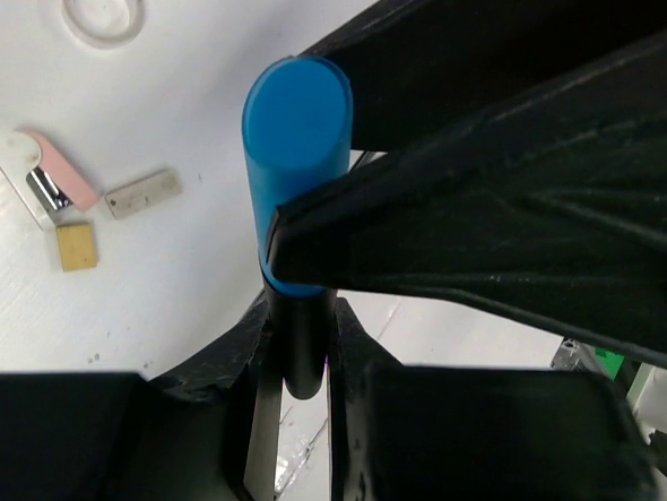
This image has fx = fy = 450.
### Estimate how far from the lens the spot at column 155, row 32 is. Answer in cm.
That's 33.3 cm.

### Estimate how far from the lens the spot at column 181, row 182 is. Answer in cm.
That's 35.9 cm.

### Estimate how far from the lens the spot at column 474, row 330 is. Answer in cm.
That's 61.6 cm.

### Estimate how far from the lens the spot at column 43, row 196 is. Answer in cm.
That's 28.6 cm.

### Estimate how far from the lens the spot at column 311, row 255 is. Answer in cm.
That's 6.6 cm.

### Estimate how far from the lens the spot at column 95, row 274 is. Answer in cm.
That's 33.0 cm.

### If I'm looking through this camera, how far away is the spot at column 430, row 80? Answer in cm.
It's roughly 8.2 cm from the lens.

